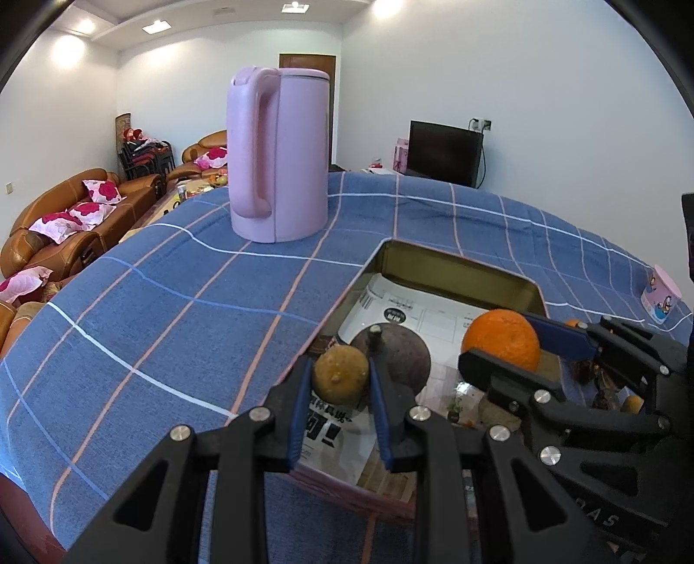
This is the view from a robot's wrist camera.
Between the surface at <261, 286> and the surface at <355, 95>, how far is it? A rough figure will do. 378 cm
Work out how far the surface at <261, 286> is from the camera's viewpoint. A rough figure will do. 24 cm
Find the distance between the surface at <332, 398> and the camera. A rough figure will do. 11 cm
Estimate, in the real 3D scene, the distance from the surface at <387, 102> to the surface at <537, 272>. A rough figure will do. 282 cm
